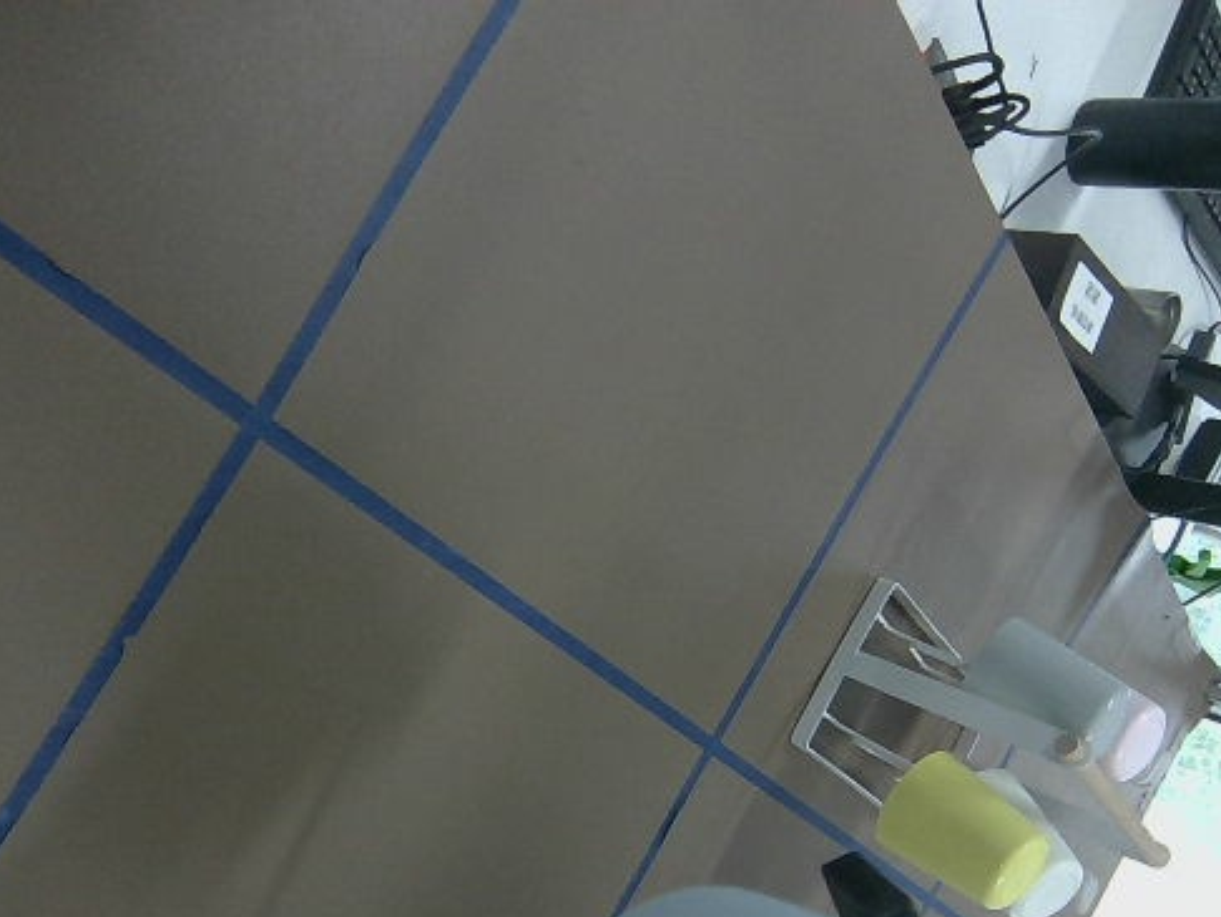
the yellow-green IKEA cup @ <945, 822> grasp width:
6.4 centimetres
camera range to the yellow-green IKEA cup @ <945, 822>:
72.1 centimetres
